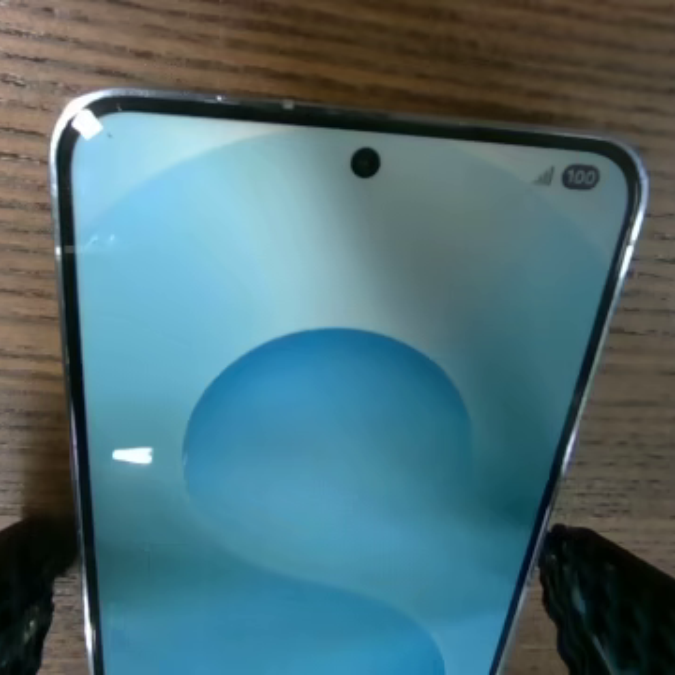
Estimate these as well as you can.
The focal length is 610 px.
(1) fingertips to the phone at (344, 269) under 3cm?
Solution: no
